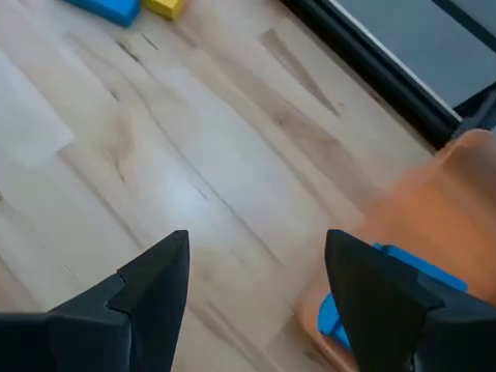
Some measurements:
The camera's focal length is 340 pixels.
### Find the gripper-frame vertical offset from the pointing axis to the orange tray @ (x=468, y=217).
Down by 66 mm.

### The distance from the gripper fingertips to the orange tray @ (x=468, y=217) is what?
262 mm.

